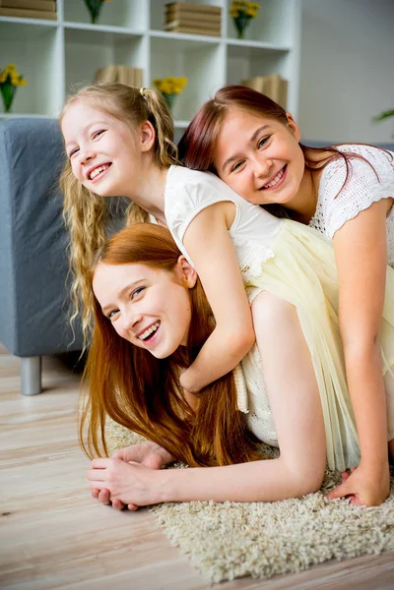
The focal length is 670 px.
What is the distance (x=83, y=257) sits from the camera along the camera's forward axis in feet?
5.43

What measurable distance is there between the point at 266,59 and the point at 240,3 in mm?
373

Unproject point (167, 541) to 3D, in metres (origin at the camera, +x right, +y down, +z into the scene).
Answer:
(-0.05, 0.40, 1.09)

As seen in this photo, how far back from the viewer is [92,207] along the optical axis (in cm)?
165

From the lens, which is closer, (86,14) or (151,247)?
(151,247)

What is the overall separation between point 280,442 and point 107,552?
0.35 meters

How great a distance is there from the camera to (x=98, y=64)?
148 inches

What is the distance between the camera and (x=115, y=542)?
1.09 meters

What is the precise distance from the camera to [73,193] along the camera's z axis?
1.64 meters

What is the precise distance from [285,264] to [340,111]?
3.35 metres

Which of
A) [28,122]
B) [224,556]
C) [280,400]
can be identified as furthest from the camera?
[28,122]

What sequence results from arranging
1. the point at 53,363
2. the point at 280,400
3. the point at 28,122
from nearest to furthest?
the point at 280,400
the point at 28,122
the point at 53,363

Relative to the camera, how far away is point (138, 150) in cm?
146

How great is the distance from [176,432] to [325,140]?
333cm

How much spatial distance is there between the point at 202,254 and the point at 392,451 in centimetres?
53

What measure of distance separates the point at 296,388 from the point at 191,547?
0.33 meters

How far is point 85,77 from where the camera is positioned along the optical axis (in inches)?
148

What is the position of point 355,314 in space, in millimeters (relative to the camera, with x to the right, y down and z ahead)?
(283, 34, 1203)

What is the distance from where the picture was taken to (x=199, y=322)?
1.36m

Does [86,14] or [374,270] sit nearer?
[374,270]

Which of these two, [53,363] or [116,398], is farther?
[53,363]

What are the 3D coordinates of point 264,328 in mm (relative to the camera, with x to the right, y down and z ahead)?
(124, 63, 1236)

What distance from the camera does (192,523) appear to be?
3.64ft
